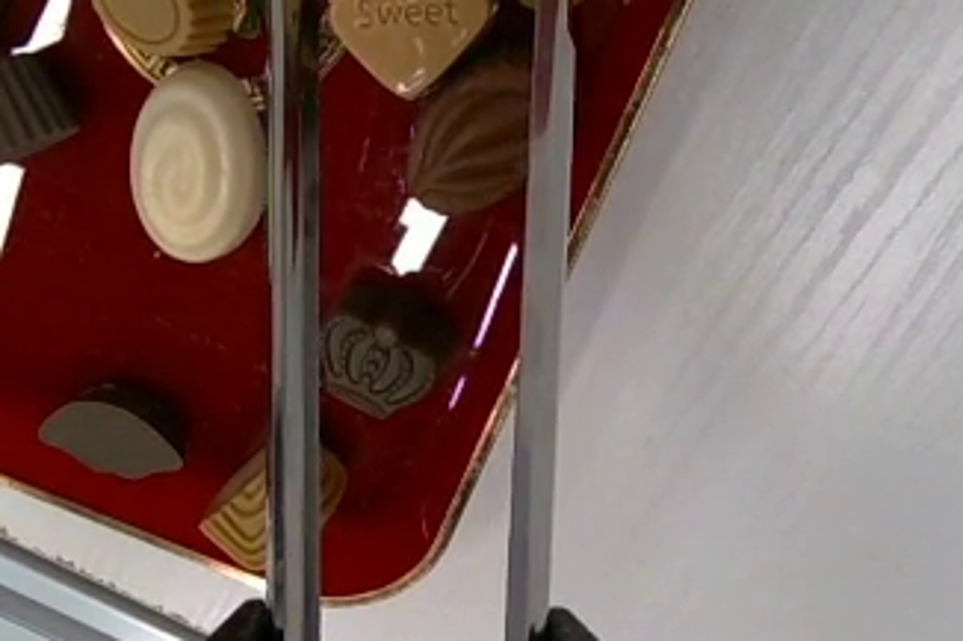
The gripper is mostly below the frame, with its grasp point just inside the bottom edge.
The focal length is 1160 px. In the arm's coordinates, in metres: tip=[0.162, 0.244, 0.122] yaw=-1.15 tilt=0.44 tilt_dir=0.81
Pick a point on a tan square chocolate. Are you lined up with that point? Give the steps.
Tan square chocolate: pixel (415, 10)
Going straight down, the gripper lands at: (494, 373)
Error right in the image ≈ -0.017 m
Error up in the image ≈ 0.067 m
Image right, in the arm's axes = (cos(yaw), sin(yaw)) = (cos(-1.15), sin(-1.15)) = (0.408, -0.913)
Image up, in the arm's axes = (-sin(yaw), cos(yaw)) = (0.913, 0.408)
Move = error right × image right + error up × image up = -0.017 × (0.408, -0.913) + 0.067 × (0.913, 0.408) = (0.054, 0.043) m
Target = tip + move = (0.162, 0.244) + (0.054, 0.043) = (0.216, 0.287) m
Distance to move = √(0.054² + 0.043²) = 0.069 m
Lined up (within 0.02 m)? 0.069 ≥ 0.02, so no
